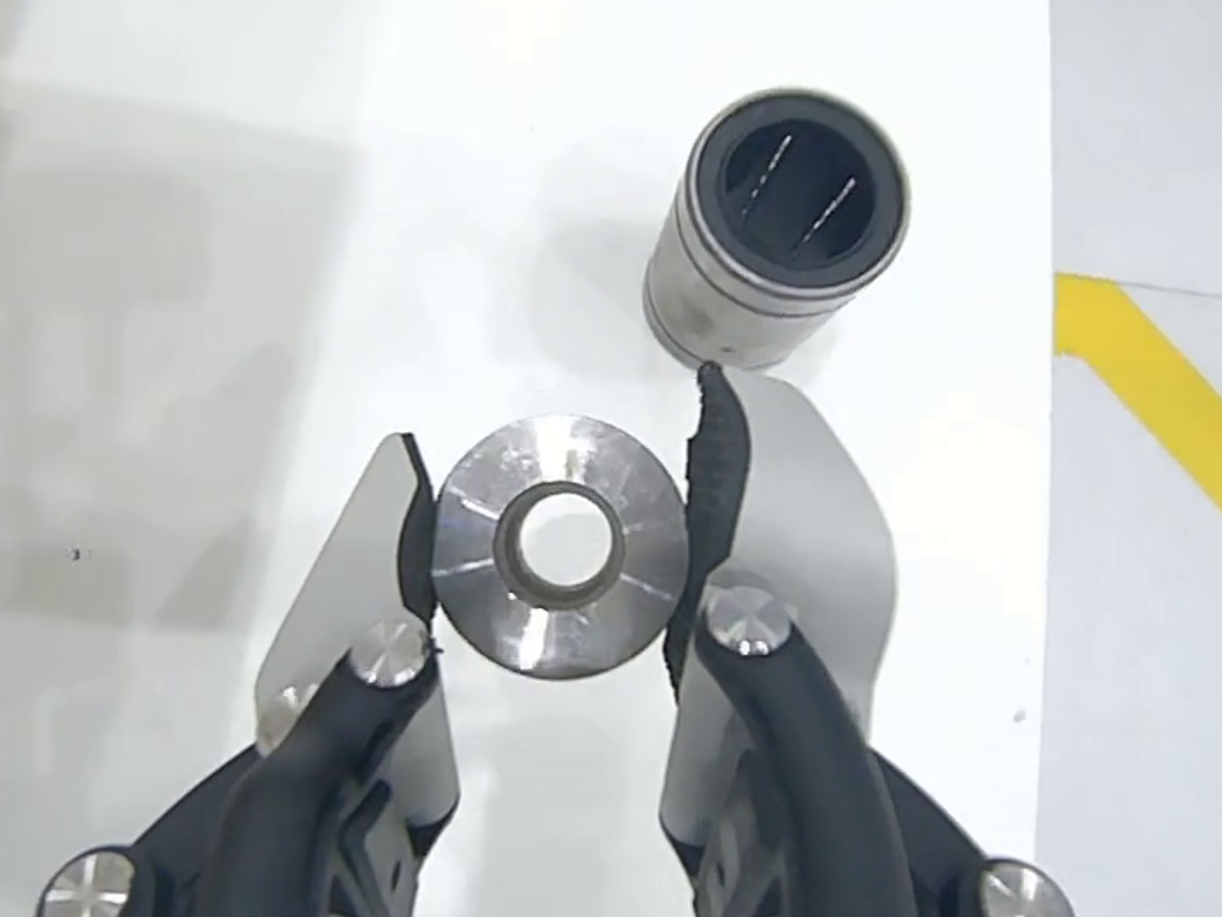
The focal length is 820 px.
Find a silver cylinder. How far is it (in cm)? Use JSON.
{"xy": [790, 207], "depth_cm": 21.9}
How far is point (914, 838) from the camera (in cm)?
7.9
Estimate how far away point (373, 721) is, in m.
0.084
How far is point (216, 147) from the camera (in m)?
0.248
